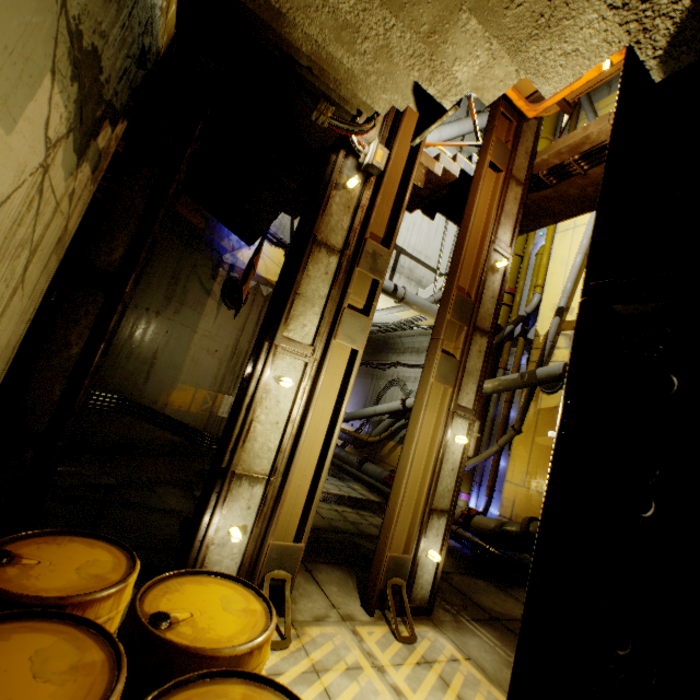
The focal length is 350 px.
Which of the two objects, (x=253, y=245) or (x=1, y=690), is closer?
(x=1, y=690)

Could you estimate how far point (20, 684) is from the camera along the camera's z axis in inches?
50.1

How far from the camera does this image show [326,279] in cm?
458

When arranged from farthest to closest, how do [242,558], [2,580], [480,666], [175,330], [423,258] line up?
1. [423,258]
2. [175,330]
3. [480,666]
4. [242,558]
5. [2,580]

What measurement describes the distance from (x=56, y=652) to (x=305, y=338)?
3.35m

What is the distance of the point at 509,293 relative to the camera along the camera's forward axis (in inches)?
540

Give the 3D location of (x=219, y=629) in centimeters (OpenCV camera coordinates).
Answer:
(-69, 147, 184)

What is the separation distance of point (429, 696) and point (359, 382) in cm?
1767

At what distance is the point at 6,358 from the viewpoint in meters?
2.89

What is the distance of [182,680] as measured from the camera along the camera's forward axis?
1.46 meters

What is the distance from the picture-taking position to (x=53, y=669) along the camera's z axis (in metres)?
1.36

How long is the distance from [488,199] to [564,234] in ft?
27.2

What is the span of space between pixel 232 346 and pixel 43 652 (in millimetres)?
7905

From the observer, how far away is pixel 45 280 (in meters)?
3.05

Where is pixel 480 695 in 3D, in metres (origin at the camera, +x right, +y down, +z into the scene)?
(1.42, 3.76, 3.81)

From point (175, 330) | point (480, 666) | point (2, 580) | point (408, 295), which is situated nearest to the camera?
point (2, 580)

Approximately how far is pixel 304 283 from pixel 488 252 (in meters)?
3.47

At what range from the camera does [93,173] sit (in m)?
3.14

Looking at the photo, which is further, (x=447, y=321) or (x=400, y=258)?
(x=400, y=258)

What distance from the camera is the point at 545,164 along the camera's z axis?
6840 millimetres

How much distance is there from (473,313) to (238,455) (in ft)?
13.8

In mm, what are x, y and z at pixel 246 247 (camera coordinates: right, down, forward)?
(-2612, -2584, 8844)

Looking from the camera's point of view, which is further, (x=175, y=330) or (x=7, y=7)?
(x=175, y=330)
